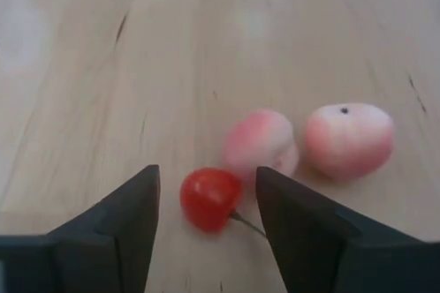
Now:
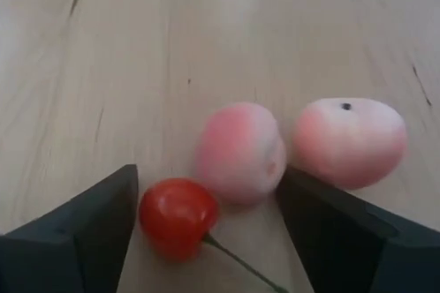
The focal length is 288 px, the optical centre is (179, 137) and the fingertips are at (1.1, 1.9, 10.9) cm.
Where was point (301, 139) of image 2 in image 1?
[310, 138]
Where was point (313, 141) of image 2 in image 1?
[318, 139]
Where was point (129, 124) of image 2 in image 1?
[167, 128]
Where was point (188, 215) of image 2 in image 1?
[218, 197]
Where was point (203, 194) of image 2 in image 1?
[230, 181]
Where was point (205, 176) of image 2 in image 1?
[232, 167]
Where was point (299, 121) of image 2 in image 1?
[307, 123]
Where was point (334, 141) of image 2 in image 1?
[334, 139]
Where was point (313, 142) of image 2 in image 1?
[318, 140]
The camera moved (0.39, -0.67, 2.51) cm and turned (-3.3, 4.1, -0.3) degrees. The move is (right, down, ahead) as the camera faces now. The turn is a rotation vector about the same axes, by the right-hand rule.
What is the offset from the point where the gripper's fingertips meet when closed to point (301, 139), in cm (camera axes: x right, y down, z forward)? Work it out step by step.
Match in image 1: (310, 138)
Lens distortion: small
Without the rotation = (310, 138) rotated by (3.3, -4.1, 0.3) degrees = (286, 122)
Shift in y = 122 - 139 = -17 px
Pixels from centre = 122 - 137 = -15 px
Depth = (focal length × move down - pixels from centre × move ahead) / shift = (288 × (-0.67) - (-15) × 2.51) / (-17) = (-192.96 - (-37.65)) / (-17) = -155.31 / (-17) = 9.1 cm
Right of the camera = (x - centre x) × depth / focal length = (301 - 179) × 9.1 / 288 = 3.9 cm
Down from the camera = (y - centre y) × depth / focal length = (139 - 137) × 9.1 / 288 = 0.1 cm
Offset = (right, down, depth) - fingertips = (3.9, 0.1, 9.1) - (1.1, 1.9, 10.9) = (2.8, -1.8, -1.8) cm
Would closing now pinch that exact spot? no
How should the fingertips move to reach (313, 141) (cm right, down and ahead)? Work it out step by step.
Match in image 1: (318, 139)
Lens distortion: small
Without the rotation = (318, 139) rotated by (3.3, -4.1, 0.3) degrees = (294, 123)
Shift in x = 294 - 313 = -19 px
Pixels from centre = 294 - 179 = 115 px
Depth = (focal length × move right - pixels from centre × move ahead) / shift = (288 × 0.39 - 115 × 2.51) / (-19) = (112.32 - 288.65) / (-19) = -176.33 / (-19) = 9.3 cm
Right of the camera = (x - centre x) × depth / focal length = (313 - 179) × 9.3 / 288 = 4.3 cm
Down from the camera = (y - centre y) × depth / focal length = (141 - 137) × 9.3 / 288 = 0.1 cm
Offset = (right, down, depth) - fingertips = (4.3, 0.1, 9.3) - (1.1, 1.9, 10.9) = (3.2, -1.8, -1.6) cm
Would closing now pinch that exact spot? no
